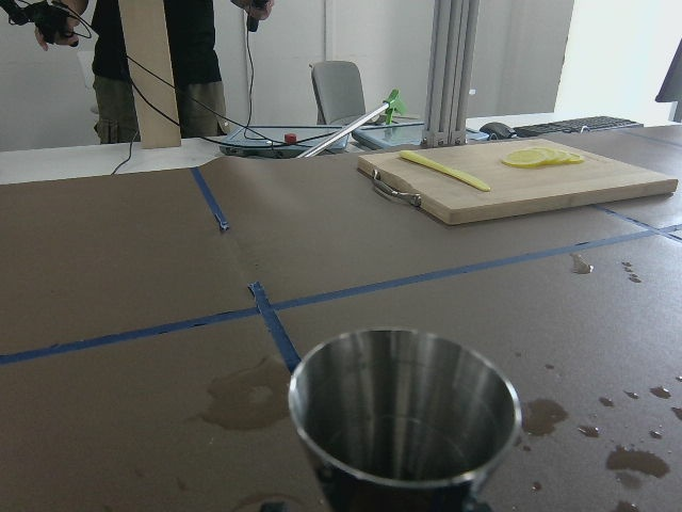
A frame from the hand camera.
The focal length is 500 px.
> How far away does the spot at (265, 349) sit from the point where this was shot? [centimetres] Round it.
32
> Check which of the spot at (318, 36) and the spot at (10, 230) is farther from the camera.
spot at (318, 36)
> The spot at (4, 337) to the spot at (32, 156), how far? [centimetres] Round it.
102
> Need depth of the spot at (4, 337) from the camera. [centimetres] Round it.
32
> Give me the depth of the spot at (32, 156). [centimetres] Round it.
116
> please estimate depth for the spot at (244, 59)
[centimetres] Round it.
245
